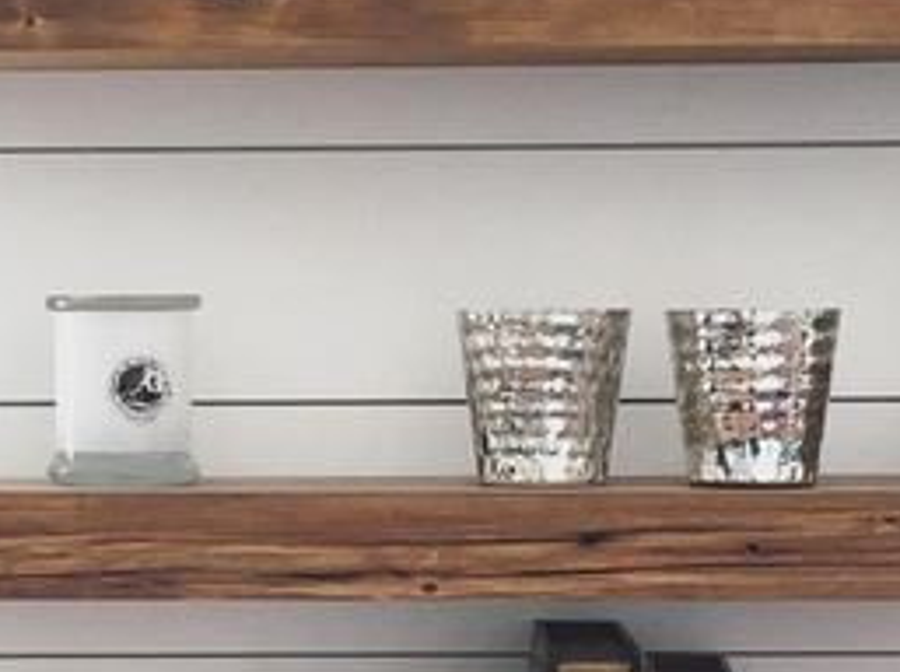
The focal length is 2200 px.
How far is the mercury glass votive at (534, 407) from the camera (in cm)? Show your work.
Opposite edges: (543, 310), (543, 486)
Actual size ≈ 10.6 cm
Size in pixels = 486 − 310 = 176 px
Depth = focal length × actual size / size in pixels = 2200 × 10.6 / 176 = 132.5 cm
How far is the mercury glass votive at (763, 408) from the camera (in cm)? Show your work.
Opposite edges: (753, 309), (753, 486)
Actual size ≈ 10.6 cm
Size in pixels = 486 − 309 = 177 px
Depth = focal length × actual size / size in pixels = 2200 × 10.6 / 177 = 131.8 cm
